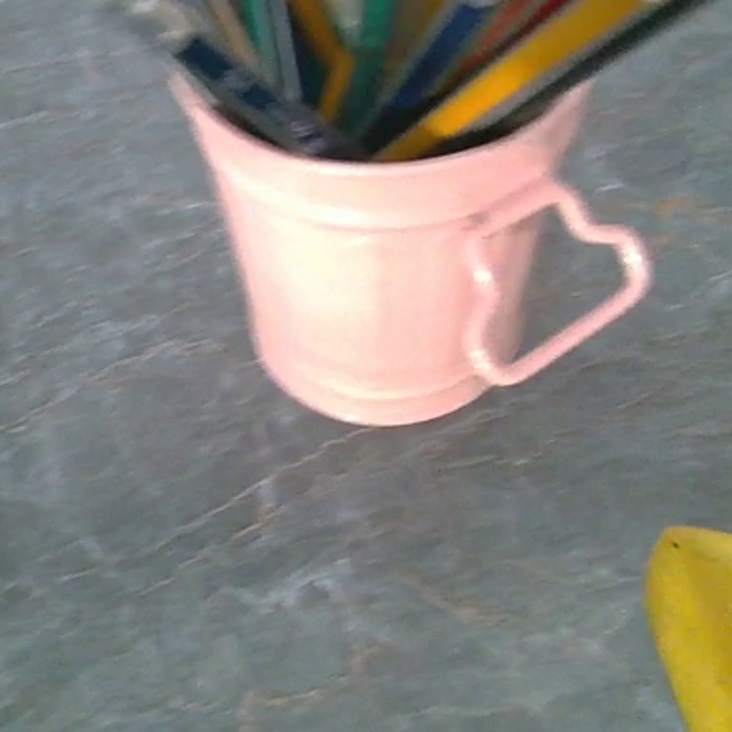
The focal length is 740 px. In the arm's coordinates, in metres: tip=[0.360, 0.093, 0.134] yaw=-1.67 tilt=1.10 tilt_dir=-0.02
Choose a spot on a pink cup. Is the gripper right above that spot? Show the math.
Pink cup: at (385, 292)
Spot straight below the gripper: (345, 702)
Offset right in the image ≈ 0.019 m
Offset up in the image ≈ 0.075 m
Image right, in the arm's axes = (cos(yaw), sin(yaw)) = (cos(-1.67), sin(-1.67)) = (-0.099, -0.995)
Image up, in the arm's axes = (-sin(yaw), cos(yaw)) = (0.995, -0.099)
Move = offset right × image right + offset up × image up = 0.019 × (-0.099, -0.995) + 0.075 × (0.995, -0.099) = (0.073, -0.026) m
New position = tip + move = (0.360, 0.093) + (0.073, -0.026) = (0.433, 0.067) m
Distance to move = √(0.073² + (-0.026)²) = 0.077 m
Lined up (within 0.02 m)? 0.077 ≥ 0.02, so no
